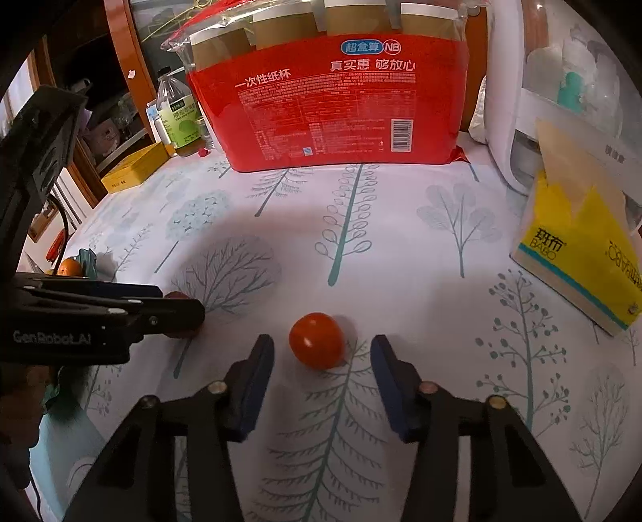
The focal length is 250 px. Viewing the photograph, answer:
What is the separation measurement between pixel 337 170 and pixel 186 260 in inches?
7.00

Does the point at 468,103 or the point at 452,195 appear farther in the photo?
the point at 468,103

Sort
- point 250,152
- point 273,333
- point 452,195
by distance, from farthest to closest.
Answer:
point 250,152 > point 452,195 > point 273,333

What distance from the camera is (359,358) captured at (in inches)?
5.10

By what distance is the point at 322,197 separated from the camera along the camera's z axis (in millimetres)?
221

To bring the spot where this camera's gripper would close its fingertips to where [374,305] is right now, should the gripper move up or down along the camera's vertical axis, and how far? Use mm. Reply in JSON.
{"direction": "up", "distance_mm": 18}

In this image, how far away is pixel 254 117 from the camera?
0.672ft

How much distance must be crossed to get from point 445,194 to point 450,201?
0.039 feet

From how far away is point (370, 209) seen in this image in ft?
0.662

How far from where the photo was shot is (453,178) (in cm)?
21.6

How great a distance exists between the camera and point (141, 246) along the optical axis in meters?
0.231

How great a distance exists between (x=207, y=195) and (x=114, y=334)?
0.240 metres

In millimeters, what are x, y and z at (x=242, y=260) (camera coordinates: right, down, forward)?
(-63, -13, 187)

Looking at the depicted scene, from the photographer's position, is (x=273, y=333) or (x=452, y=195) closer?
(x=273, y=333)

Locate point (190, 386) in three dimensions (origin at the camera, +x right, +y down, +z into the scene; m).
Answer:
(-0.085, 0.070, 0.130)

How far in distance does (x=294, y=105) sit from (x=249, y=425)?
0.800ft

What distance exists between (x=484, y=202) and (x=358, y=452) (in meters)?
0.228

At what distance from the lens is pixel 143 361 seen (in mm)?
143

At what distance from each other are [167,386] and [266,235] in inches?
5.58

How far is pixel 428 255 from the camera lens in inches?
6.45

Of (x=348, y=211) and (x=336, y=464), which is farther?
(x=348, y=211)

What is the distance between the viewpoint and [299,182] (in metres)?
0.243

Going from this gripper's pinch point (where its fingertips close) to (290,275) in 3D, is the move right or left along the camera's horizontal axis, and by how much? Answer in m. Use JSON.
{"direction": "left", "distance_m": 0.023}

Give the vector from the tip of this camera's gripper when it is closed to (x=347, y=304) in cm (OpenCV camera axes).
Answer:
(1.5, -1.9, 2.2)

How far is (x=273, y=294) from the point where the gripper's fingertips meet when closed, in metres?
0.054

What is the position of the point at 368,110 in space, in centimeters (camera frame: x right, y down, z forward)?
(4.3, -15.5, 19.0)

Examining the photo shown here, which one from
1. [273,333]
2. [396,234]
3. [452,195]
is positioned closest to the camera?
[273,333]
